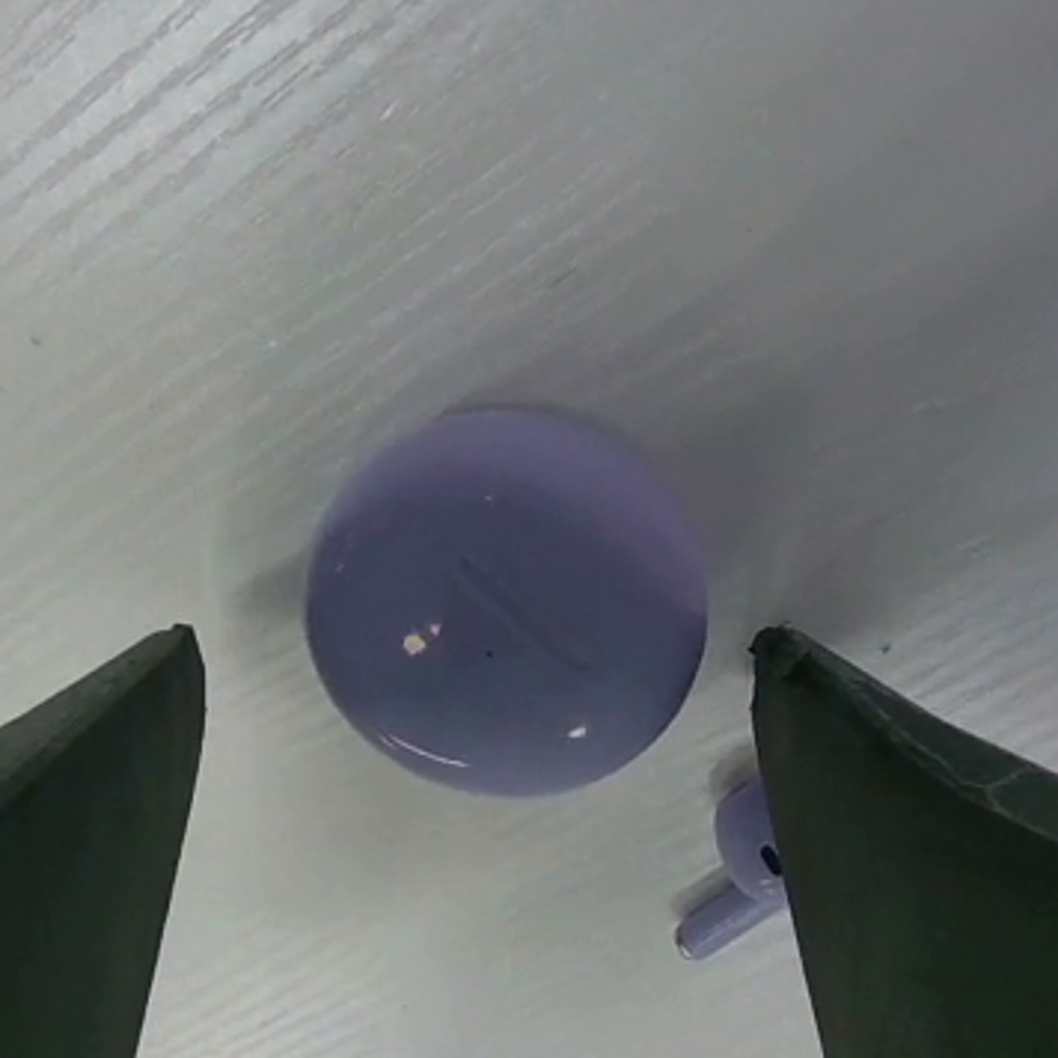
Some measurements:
Prompt: In an unaltered print of this photo, which half, right or left, should you tell a friend to check for the lilac earbud near (735, 878)?
Response: right

Prompt: If the camera were level and pointing due south, would the lilac earbud near (735, 878) be toward the west or east?
Response: west

